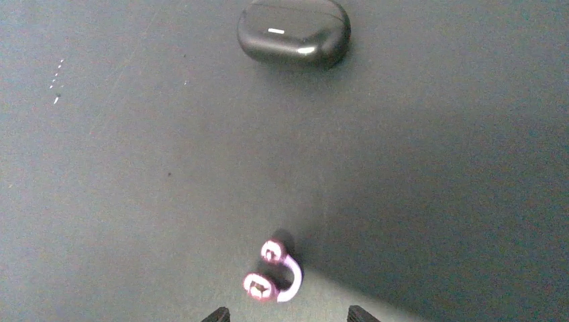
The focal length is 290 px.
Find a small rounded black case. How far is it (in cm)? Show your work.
Pixel: (293, 31)
Edge pixels: (237, 33), (350, 33)
Size in the image = 350 − 237 = 113 px
Actual size ≈ 6.2 cm
Distance = focal length × actual size / size in the image = 290 × 6.2 / 113 = 15.9 cm
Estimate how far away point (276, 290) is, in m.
0.139
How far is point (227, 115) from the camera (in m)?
0.182
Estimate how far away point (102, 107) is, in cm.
23.5
